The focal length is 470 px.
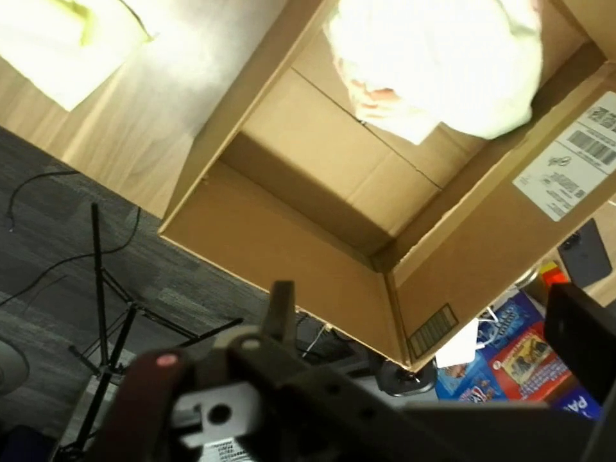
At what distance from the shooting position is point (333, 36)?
1.935 feet

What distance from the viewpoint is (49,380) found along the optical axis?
1.893 metres

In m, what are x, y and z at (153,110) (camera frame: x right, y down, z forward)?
(-0.213, -0.168, 0.667)

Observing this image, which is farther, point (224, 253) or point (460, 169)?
point (460, 169)

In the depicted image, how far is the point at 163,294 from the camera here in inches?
67.57

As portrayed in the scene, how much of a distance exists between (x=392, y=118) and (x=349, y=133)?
0.221 ft

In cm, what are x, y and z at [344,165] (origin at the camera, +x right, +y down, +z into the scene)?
(5.6, -10.0, 71.7)

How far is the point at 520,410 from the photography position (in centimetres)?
9.3

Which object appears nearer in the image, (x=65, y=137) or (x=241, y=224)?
(x=241, y=224)

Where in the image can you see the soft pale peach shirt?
(373, 103)

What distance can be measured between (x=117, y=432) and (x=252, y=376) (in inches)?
1.13

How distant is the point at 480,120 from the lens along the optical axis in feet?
2.134

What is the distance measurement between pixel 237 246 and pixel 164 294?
1273 mm

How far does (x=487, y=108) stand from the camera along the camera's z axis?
63.6 cm

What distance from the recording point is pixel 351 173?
2.380 ft

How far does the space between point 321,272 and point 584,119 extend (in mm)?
375

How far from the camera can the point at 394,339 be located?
0.609 m
